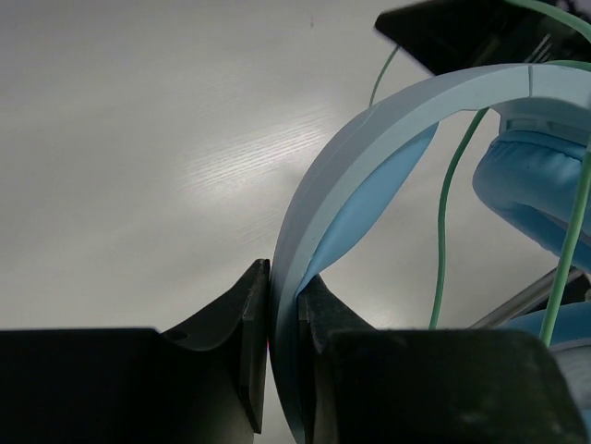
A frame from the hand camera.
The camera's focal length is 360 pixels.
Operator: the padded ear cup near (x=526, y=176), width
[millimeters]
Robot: 38 millimeters
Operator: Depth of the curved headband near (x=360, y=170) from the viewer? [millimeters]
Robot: 109 millimeters
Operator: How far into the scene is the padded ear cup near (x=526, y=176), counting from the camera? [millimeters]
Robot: 137 millimeters
